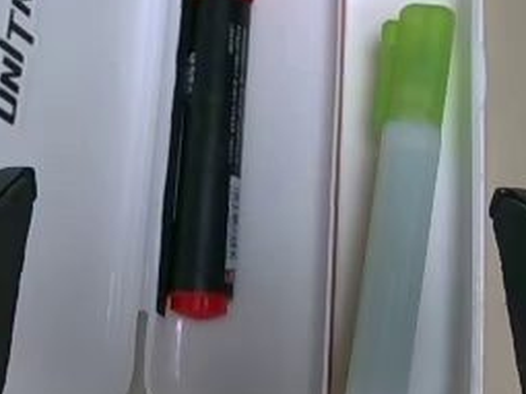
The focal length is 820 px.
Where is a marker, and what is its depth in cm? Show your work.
Location: (205, 225)
Endpoints: (184, 109), (242, 113)
Span in pixels = √((242 − 184)² + (113 − 109)²) = 58 px
Actual span ≈ 1.6 cm
Depth = focal length × actual span ÷ span in pixels = 820 × 1.6 ÷ 58 = 22.6 cm
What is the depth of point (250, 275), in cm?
22.5
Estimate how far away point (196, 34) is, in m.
0.236
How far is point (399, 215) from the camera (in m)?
0.207
